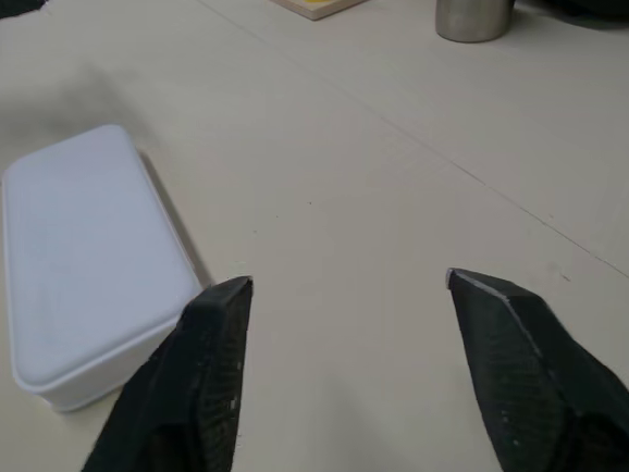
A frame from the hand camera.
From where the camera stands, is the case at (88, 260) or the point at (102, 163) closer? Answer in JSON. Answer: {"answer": "case at (88, 260)"}
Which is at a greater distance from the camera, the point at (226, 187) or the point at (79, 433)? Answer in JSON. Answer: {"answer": "point at (226, 187)"}
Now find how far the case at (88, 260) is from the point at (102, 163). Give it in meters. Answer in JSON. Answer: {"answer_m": 0.087}
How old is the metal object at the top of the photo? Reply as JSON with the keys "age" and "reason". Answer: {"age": null, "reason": "The photo can't show how old the metal object is."}
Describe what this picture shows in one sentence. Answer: Two dark gripper fingers reach over a pale surface with a white rounded box on the left, and part of a silver metal object and the corner of a wooden item are visible at the top.
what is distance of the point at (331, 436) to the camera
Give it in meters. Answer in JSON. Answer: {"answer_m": 0.147}
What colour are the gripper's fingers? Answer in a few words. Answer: Black or very dark grey
